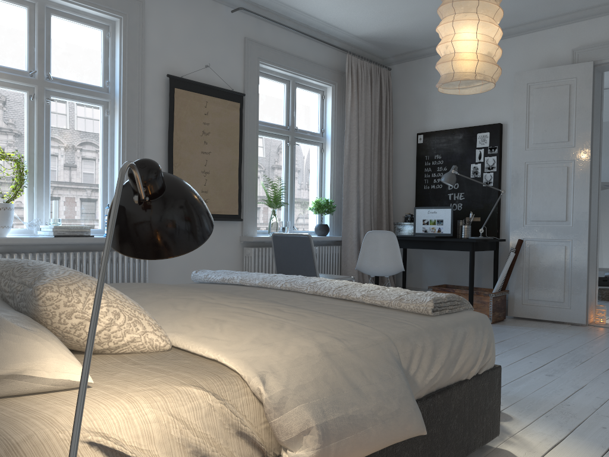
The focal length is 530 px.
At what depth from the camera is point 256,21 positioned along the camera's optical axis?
190 inches

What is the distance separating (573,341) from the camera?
4046mm

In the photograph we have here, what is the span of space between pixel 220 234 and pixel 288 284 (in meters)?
2.39

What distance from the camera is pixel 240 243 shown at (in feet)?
15.6

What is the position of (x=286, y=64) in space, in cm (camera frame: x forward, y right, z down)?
(509, -18, -168)

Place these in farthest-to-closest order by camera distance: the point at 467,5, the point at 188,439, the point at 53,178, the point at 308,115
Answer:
the point at 308,115
the point at 53,178
the point at 467,5
the point at 188,439

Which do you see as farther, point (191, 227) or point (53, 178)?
point (53, 178)

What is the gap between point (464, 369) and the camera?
1818mm

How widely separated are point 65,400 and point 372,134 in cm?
516

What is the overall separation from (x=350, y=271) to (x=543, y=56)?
2790 millimetres

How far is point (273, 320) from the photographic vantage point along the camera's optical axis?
1509 mm

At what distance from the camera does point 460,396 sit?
71.7 inches

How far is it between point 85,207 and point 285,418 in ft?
10.5

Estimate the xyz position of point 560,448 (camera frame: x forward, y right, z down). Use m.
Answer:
(2.05, 1.00, 0.82)

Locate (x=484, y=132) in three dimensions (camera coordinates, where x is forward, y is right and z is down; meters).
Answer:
(5.34, 1.83, -1.07)

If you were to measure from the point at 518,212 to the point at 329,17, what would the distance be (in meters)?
2.56

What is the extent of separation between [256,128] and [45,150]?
1849 mm

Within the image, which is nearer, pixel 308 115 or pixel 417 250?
pixel 308 115

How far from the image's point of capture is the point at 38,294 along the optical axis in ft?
3.59

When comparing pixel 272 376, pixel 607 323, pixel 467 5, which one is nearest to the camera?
pixel 272 376

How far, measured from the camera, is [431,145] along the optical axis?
575 cm

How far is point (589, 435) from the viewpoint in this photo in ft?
7.18

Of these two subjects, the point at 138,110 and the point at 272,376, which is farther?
the point at 138,110
